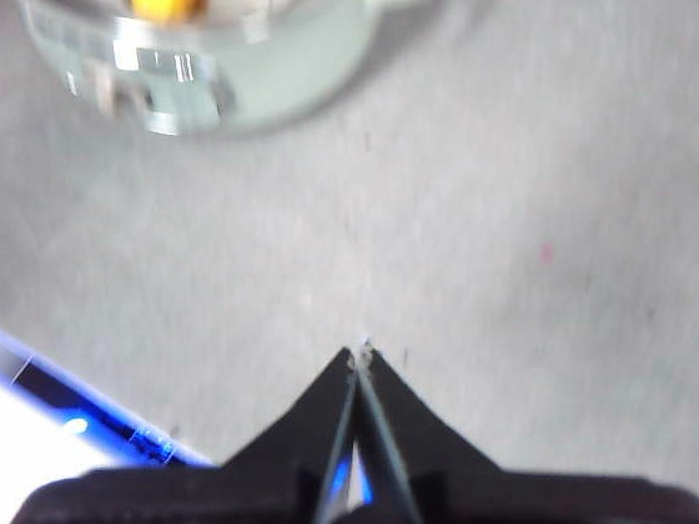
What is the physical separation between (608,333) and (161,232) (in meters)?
0.332

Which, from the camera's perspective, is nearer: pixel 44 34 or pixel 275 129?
pixel 44 34

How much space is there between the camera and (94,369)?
0.385 m

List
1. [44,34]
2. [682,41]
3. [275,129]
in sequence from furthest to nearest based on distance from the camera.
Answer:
[682,41] > [275,129] > [44,34]

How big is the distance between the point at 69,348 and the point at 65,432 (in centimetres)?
5.4

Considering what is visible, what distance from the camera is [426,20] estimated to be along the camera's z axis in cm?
44.5

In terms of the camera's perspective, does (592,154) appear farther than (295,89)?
Yes

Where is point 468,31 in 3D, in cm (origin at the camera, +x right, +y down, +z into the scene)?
(9.5, -18.4, 44.6)

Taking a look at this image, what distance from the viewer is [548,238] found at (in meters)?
0.421

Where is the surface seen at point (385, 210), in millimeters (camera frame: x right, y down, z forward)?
(27, -39, 417)

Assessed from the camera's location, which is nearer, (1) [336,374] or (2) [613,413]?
(1) [336,374]

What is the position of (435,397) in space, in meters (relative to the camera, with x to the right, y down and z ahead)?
(0.060, 0.095, 0.396)

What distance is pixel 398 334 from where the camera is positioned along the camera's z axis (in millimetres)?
402

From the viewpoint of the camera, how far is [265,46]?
0.307 m

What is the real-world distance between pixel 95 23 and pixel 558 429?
38.1cm

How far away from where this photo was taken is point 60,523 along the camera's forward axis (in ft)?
0.174

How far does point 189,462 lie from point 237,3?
0.322 metres

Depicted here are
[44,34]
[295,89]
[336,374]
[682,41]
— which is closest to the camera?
[336,374]

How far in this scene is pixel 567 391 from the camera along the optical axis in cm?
40.2

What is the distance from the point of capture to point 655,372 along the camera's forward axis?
1.340 ft

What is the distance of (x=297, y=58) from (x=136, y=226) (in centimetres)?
16.9

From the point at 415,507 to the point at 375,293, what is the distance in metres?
0.334

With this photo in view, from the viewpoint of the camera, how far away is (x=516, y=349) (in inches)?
15.94
